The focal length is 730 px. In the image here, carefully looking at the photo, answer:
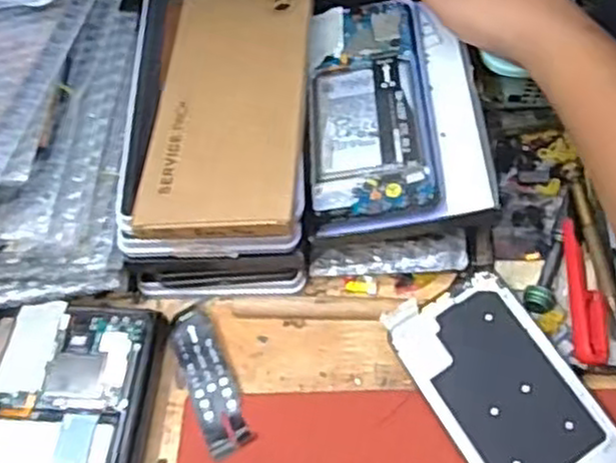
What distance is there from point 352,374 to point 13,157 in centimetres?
21.4

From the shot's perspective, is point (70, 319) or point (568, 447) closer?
point (568, 447)

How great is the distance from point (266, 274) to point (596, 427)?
7.64 inches

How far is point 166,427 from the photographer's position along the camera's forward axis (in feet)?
1.377

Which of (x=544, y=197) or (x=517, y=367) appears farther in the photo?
(x=544, y=197)

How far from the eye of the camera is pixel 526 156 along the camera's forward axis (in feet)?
1.530

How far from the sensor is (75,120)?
16.33 inches

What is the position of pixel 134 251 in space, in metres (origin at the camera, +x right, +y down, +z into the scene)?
(-0.096, 0.009, 0.420)

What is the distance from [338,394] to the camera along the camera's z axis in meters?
0.414

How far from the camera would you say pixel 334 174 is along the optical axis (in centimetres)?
40.8

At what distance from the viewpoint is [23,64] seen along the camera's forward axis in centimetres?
39.2

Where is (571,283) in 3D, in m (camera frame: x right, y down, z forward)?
(0.151, 0.028, 0.414)

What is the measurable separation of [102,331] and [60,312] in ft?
0.086

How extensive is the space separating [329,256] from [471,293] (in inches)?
3.32

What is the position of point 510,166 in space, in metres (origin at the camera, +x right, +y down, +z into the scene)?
(0.133, -0.043, 0.465)

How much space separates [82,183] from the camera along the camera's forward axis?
1.344ft

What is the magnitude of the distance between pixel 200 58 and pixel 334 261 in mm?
144

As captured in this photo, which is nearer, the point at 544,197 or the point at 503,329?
the point at 503,329

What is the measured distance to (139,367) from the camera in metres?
0.410

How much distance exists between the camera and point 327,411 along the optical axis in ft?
1.346

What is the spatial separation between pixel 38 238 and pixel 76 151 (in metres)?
0.055
